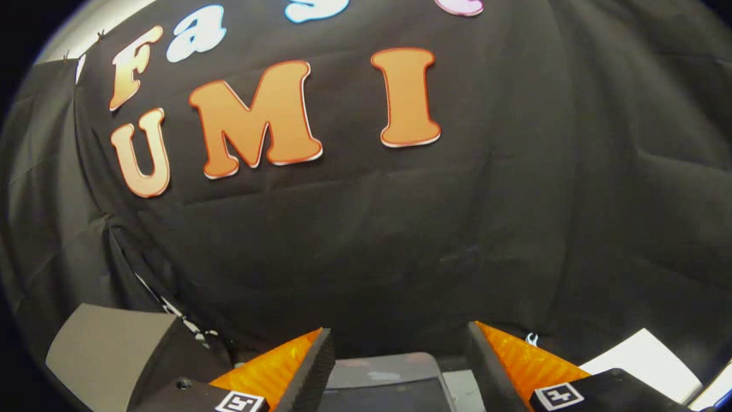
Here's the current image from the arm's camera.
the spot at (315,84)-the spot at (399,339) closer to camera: spot at (315,84)
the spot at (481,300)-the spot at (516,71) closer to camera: spot at (516,71)
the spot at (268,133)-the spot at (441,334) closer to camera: spot at (268,133)
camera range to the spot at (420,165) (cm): 76.4
